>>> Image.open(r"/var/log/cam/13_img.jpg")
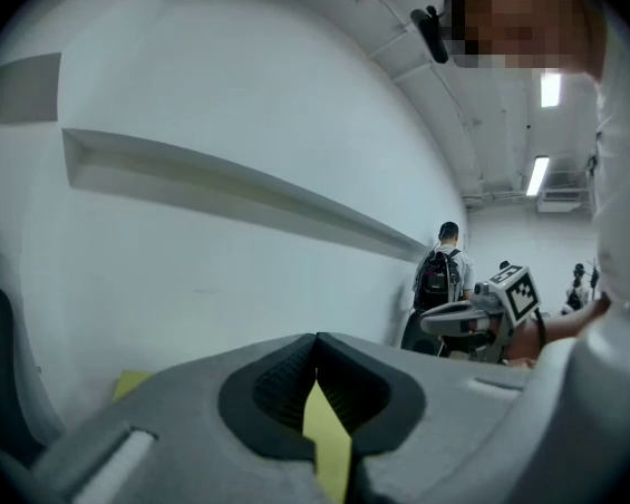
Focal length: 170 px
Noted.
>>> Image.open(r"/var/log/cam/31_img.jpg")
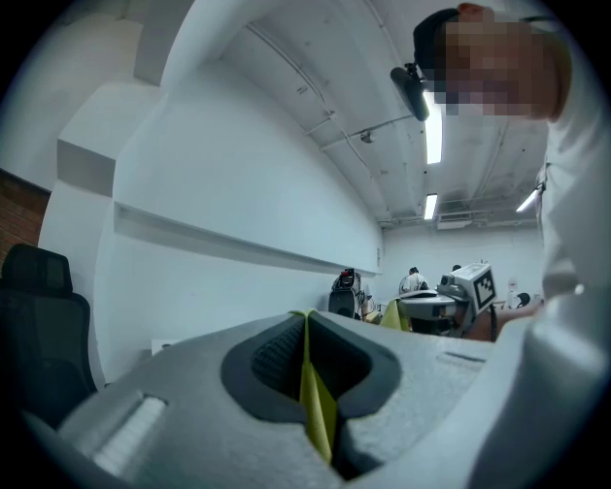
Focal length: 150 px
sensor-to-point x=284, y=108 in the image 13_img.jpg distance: 55.4 cm
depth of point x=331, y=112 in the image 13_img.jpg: 69.9 cm
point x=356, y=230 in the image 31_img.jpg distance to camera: 274.9 cm
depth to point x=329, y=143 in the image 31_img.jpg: 184.5 cm
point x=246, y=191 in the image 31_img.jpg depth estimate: 105.0 cm
